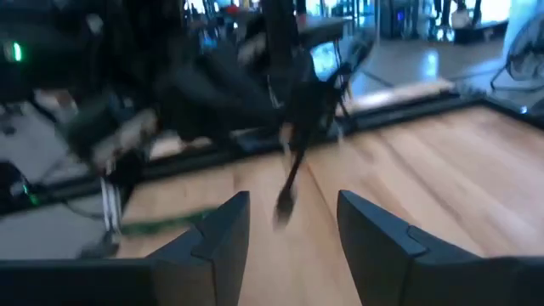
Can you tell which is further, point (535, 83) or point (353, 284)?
point (535, 83)

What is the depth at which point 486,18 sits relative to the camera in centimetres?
371.1

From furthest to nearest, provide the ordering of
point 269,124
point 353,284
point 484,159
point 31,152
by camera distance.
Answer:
point 31,152 → point 484,159 → point 353,284 → point 269,124

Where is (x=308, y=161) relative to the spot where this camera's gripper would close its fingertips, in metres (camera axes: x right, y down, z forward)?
(0.060, -0.007, 0.401)

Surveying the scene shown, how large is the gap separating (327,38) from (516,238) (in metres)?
0.890

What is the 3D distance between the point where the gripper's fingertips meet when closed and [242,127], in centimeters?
8.8

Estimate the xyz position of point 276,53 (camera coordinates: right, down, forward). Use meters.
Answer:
(0.006, -0.093, 0.252)

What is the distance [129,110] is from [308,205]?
0.295m

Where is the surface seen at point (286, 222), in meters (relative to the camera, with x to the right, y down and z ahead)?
(0.023, 0.095, 0.388)

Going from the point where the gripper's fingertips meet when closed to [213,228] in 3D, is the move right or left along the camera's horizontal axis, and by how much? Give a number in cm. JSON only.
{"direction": "left", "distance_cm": 2.5}

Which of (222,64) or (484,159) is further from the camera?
(484,159)

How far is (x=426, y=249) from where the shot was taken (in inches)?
2.47

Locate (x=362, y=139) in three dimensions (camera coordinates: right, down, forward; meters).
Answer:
(0.181, -0.029, 0.539)

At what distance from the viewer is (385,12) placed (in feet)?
14.501

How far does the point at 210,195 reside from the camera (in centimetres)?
47.5

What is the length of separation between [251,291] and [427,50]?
449.5cm

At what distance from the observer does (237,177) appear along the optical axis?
1.666ft

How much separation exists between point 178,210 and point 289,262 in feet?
0.713

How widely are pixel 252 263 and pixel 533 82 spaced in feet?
10.792

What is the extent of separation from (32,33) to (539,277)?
0.879ft

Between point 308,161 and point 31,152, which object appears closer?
point 308,161

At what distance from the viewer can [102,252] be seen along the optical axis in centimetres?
39.5

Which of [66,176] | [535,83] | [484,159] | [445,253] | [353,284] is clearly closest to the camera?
[445,253]

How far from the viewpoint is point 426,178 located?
0.412 metres

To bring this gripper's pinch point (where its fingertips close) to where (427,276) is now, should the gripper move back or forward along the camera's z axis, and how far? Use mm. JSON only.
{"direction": "back", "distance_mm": 53}

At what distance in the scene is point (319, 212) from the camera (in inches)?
15.45

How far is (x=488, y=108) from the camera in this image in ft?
1.809
